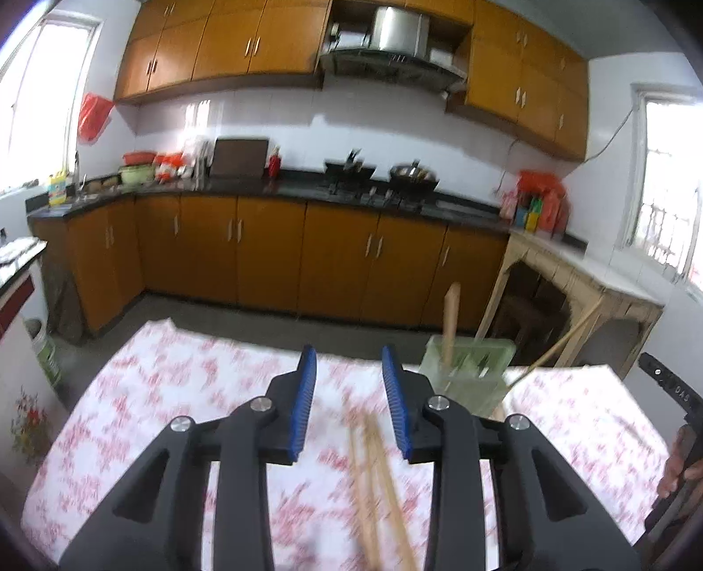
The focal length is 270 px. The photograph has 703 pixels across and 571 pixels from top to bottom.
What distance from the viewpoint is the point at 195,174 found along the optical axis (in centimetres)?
166.3

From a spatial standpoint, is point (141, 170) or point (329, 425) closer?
point (329, 425)

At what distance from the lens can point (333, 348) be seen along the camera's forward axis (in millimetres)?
1471

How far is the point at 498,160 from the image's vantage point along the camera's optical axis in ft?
5.706

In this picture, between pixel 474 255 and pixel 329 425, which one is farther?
pixel 474 255

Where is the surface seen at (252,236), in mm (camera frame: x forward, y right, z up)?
(1407, -546, 268)

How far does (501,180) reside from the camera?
180.5 centimetres

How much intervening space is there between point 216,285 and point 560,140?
257.6 cm

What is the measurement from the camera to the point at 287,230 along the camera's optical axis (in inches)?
55.09

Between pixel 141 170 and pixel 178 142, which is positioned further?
pixel 178 142

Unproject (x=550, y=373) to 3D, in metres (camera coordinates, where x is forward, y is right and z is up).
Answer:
(0.501, 0.482, -0.213)

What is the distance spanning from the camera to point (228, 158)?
165.6 cm

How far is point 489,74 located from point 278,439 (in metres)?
1.962

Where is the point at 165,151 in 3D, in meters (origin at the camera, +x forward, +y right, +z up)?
(1.633, -1.514, 1.102)

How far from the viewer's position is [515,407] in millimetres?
403

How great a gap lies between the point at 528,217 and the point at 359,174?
1.334 m

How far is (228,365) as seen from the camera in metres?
0.410

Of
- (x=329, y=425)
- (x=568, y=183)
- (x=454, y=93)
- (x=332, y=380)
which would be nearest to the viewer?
(x=329, y=425)

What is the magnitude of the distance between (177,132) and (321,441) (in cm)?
234.9

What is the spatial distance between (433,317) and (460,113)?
145.1cm

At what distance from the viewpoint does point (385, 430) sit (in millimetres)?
350

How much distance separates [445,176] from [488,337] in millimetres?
1181

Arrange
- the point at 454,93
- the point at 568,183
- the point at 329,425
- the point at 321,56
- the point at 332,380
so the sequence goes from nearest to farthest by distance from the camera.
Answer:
the point at 329,425 < the point at 332,380 < the point at 321,56 < the point at 454,93 < the point at 568,183
